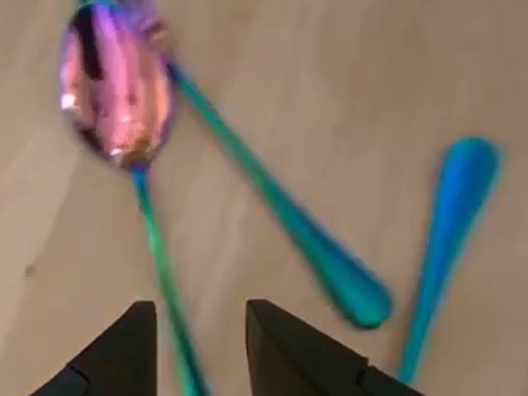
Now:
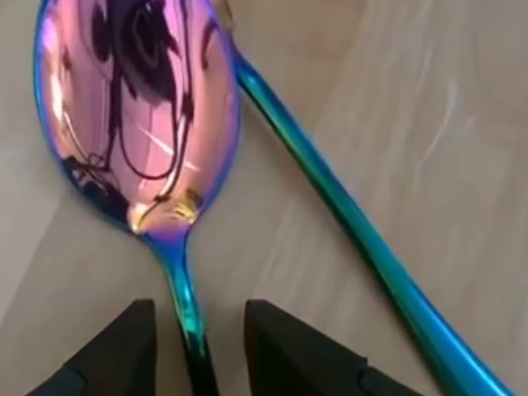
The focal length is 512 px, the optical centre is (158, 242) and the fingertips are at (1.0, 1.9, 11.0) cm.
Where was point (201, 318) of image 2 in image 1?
[157, 214]
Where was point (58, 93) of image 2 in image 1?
[71, 100]
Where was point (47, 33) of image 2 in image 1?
[63, 71]
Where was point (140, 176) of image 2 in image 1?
[113, 133]
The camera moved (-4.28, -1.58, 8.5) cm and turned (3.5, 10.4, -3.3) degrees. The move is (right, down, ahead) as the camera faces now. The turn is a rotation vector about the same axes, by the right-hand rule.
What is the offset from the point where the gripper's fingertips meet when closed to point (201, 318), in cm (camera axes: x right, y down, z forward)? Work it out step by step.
In image 1: (157, 214)
Lens distortion: small
Corrected for the turn = (157, 214) rotated by (-3.5, -10.4, 3.3) degrees = (64, 242)
Disparity in x = 64 - 201 = -137 px
Pixels from centre = 64 - 158 = -94 px
Depth = (focal length * move right - pixels from centre * move ahead) / disparity = (512 * (-4.28) - (-94) * 8.5) / (-137) = (-2191.36 - (-799)) / (-137) = -1392.36 / (-137) = 10.2 cm
Right of the camera = (x - centre x) * depth / focal length = (201 - 158) * 10.2 / 512 = 0.9 cm
Down from the camera = (y - centre y) * depth / focal length = (318 - 242) * 10.2 / 512 = 1.5 cm
From the fingertips = (right, down, depth) - fingertips = (0.9, 1.5, 10.2) - (1.0, 1.9, 11.0) = (-0.1, -0.4, -0.8) cm
Between the fingers? yes
